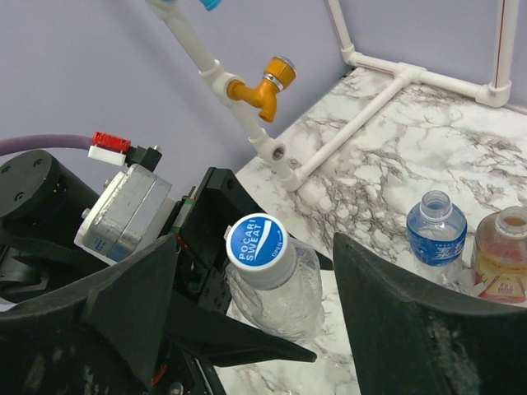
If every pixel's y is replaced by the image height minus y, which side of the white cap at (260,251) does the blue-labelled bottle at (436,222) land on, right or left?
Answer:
right
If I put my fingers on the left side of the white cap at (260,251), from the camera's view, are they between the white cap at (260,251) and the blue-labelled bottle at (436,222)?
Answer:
no
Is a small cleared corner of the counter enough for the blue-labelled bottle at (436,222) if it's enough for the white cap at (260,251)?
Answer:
no
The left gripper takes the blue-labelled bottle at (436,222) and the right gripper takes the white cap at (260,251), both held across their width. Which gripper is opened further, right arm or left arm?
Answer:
left arm
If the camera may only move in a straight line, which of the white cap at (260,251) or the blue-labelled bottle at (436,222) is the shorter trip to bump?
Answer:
the white cap
